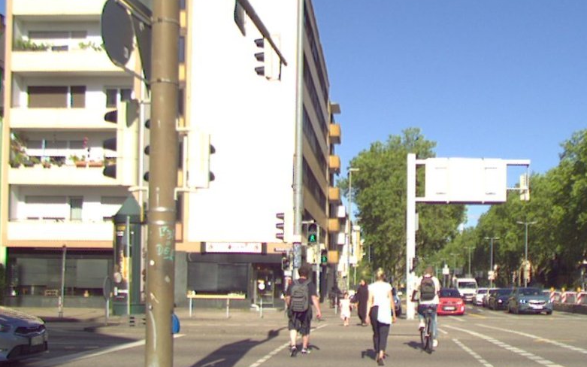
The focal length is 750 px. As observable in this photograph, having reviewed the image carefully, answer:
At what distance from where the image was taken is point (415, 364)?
1276 cm

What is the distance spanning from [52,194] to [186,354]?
27353 millimetres

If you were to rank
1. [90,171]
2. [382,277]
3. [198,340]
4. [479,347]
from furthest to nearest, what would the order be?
[90,171] > [198,340] > [479,347] > [382,277]

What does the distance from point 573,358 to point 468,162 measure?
2038cm

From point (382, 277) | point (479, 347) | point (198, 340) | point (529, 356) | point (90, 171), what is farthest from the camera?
point (90, 171)

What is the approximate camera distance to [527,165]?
33.3 meters

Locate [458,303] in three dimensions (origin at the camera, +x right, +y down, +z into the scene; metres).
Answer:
(8.77, 6.16, 38.95)

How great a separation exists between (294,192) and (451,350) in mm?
6568

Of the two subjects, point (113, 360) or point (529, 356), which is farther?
point (529, 356)

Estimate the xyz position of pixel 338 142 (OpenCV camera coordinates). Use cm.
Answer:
(423, -361, 7070)

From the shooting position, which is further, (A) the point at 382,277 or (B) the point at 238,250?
(B) the point at 238,250

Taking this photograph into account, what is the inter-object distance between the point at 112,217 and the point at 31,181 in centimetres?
430

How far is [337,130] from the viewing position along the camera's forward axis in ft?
226

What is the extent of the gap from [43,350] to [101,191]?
2777 cm

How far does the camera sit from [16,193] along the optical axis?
130 ft

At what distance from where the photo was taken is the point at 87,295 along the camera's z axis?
38247mm

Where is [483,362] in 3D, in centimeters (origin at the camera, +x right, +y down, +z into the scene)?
(337, 307, 1293)

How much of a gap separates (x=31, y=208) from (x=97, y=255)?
183 inches

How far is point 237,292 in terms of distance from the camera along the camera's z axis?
45.7 metres

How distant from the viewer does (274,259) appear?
39.9 metres

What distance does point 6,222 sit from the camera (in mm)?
38464

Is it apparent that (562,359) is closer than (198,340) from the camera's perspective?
Yes

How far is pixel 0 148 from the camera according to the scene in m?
39.7
